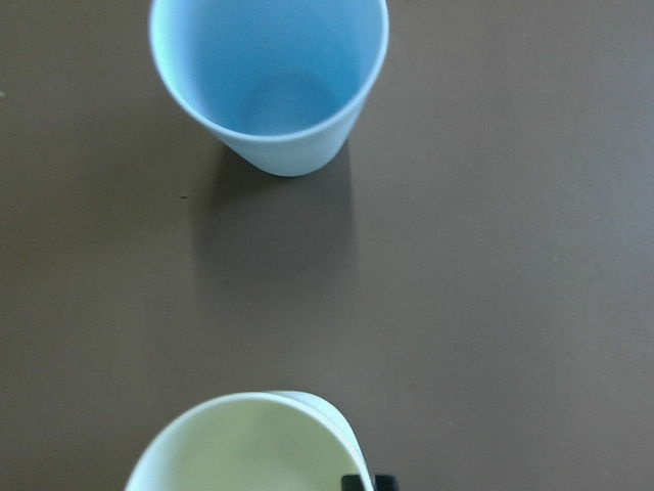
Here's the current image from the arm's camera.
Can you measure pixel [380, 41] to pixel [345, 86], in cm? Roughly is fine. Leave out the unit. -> 6
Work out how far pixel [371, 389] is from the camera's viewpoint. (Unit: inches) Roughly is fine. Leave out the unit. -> 9
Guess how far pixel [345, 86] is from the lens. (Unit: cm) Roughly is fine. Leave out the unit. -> 21
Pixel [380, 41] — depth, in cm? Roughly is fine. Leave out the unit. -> 15
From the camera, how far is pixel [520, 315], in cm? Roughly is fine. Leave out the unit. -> 22
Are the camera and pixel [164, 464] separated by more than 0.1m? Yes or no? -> Yes
